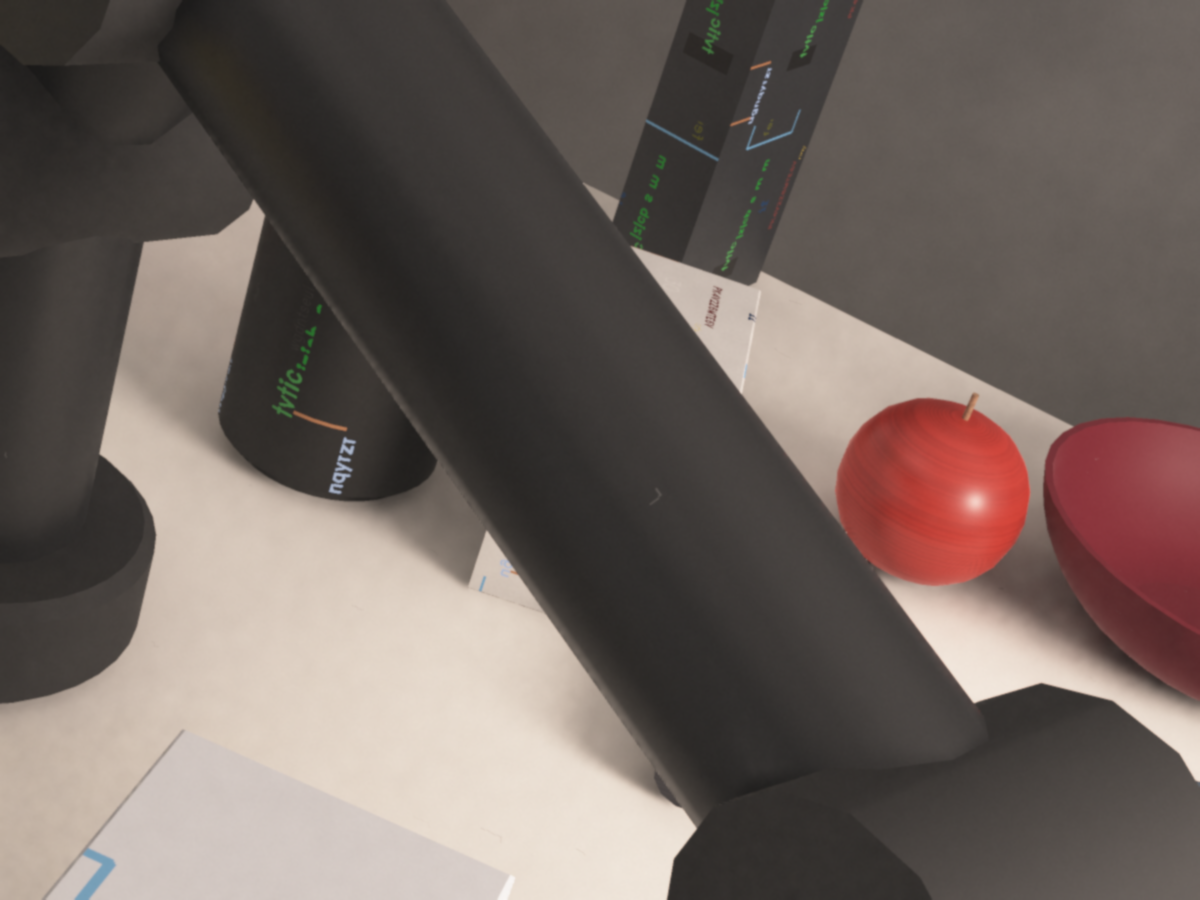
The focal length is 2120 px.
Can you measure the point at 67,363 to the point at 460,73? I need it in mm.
163

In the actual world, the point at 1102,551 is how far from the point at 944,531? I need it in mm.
110

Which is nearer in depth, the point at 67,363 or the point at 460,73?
point at 460,73

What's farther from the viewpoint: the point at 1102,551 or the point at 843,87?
point at 843,87

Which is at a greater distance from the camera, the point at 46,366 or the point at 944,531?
point at 944,531

